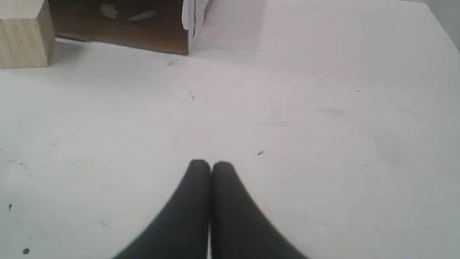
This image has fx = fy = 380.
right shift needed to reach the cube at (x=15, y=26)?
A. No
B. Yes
A
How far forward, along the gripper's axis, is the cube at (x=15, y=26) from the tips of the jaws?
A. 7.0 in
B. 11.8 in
B
